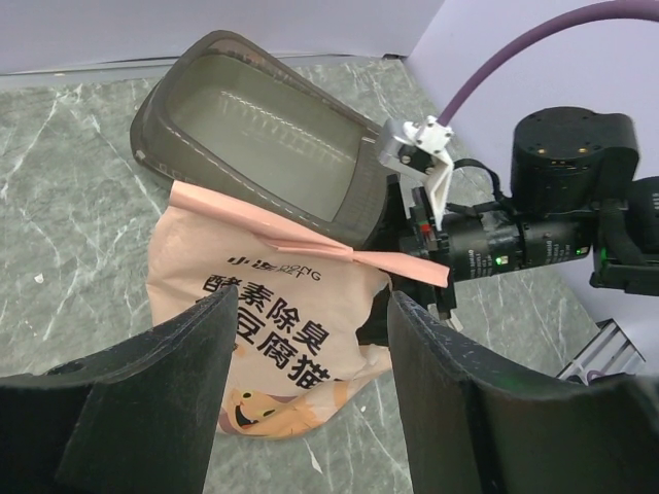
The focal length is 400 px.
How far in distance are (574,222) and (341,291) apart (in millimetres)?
177

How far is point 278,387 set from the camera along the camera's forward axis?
0.321 metres

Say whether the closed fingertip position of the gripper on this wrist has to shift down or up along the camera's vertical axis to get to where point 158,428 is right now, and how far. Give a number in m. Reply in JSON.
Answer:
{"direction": "down", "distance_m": 0.019}

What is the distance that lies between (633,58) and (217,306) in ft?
2.561

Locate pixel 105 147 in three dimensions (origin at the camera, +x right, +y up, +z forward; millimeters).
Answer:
(-295, 135, 530)

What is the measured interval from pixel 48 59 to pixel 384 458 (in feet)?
2.260

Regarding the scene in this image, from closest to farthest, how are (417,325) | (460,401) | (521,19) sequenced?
(460,401) < (417,325) < (521,19)

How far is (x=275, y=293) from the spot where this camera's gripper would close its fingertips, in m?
0.150

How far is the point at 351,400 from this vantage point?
50.0 centimetres

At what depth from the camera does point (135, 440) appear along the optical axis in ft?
0.239

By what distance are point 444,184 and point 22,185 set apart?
0.478m

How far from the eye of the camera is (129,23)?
1.869 feet

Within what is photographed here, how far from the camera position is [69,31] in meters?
0.537

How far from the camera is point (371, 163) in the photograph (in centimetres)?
60.1

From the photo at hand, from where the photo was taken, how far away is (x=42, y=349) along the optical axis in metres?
0.401

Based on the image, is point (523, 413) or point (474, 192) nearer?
point (523, 413)

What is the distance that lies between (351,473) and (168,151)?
42.7 cm

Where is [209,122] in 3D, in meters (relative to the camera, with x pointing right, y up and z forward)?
(-0.181, 0.193, 0.611)

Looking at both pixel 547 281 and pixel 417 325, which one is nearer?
pixel 417 325

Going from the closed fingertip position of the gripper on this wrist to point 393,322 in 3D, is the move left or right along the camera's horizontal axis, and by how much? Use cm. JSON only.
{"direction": "right", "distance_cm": 2.8}

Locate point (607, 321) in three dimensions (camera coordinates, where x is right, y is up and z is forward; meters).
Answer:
(0.542, -0.140, 0.776)

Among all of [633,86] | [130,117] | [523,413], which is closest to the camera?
[523,413]

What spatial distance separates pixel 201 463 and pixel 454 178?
76.0cm

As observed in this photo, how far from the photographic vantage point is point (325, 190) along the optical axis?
0.641m

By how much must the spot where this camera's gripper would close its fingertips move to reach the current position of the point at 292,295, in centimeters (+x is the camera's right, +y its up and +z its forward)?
(-2.0, -1.6, 14.5)

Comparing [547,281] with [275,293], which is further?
[547,281]

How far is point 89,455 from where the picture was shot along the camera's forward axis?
62mm
